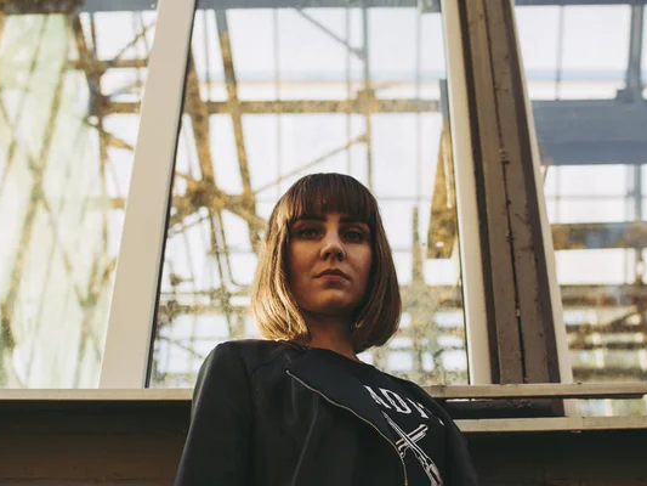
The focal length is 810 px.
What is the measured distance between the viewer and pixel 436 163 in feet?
6.00

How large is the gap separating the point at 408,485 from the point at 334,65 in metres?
1.22

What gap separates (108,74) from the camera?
197cm

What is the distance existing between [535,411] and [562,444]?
8 centimetres

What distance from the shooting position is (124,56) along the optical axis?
199cm

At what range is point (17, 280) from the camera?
1.72 metres

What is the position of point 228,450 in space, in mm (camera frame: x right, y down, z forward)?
(-115, 252, 984)

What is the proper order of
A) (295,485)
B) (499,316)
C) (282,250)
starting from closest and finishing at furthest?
(295,485), (282,250), (499,316)

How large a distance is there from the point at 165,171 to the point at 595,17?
3.74 feet

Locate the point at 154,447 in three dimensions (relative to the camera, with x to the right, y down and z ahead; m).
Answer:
(-0.30, 0.36, 1.42)

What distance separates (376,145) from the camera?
1.86 m

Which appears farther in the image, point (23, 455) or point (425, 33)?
point (425, 33)

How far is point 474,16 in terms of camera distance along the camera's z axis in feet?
6.46

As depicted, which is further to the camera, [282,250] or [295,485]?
[282,250]

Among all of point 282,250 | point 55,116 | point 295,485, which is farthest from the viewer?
point 55,116

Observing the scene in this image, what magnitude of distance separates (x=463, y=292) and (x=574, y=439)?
0.39 meters

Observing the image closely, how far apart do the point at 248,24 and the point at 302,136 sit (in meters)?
0.38

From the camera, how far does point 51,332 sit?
5.41 feet

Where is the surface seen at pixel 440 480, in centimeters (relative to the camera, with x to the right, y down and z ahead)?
(16, 32, 109)

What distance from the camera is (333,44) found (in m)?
2.02

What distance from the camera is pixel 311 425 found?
39.7 inches

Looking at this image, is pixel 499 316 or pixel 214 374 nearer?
pixel 214 374

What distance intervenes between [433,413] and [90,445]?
0.62 metres
